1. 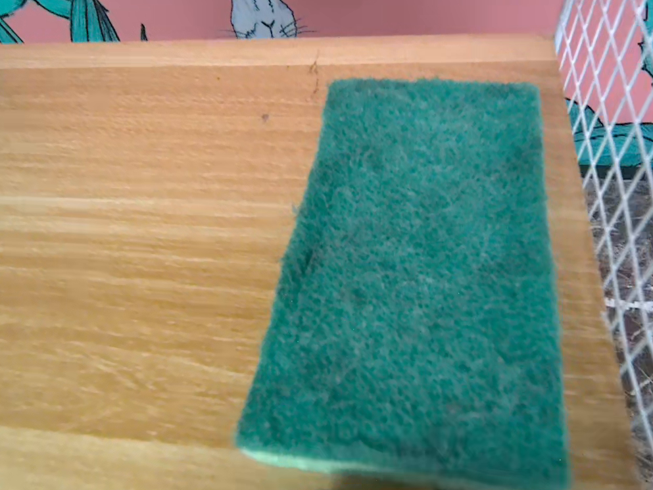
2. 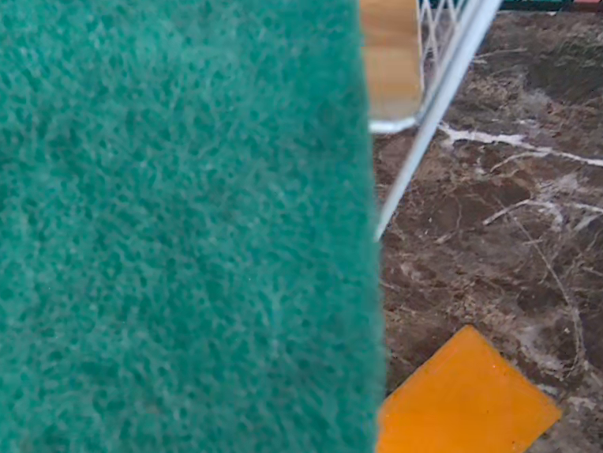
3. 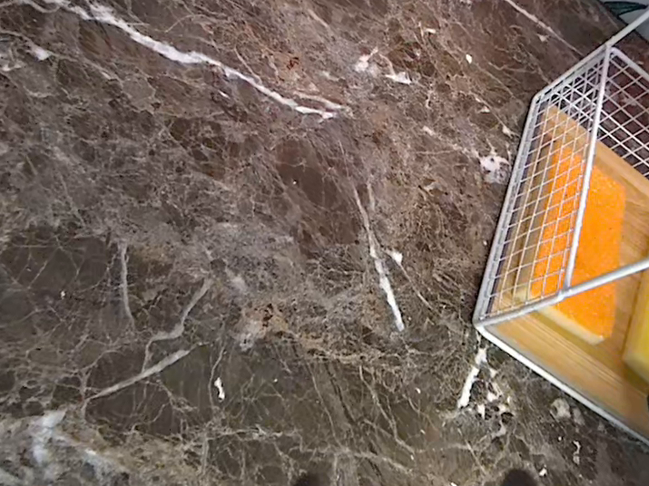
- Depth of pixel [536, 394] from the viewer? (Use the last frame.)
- 39.4 centimeters
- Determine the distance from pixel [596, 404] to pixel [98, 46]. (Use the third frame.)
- 36.6 centimeters
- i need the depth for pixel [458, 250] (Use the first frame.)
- 10.8 centimeters
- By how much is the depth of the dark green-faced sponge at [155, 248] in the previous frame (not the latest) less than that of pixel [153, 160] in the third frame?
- 26.3 centimeters
